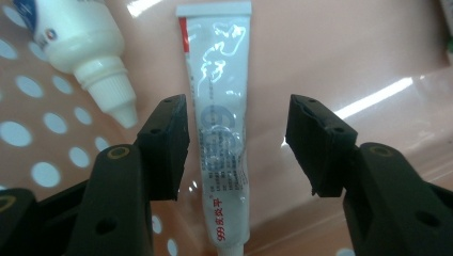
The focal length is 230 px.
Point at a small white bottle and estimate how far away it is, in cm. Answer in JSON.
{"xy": [77, 36], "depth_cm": 8.6}
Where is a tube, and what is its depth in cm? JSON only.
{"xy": [214, 24], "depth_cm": 10.5}
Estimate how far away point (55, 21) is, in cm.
8.4
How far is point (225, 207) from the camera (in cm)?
11.0
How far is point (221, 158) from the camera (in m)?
0.11
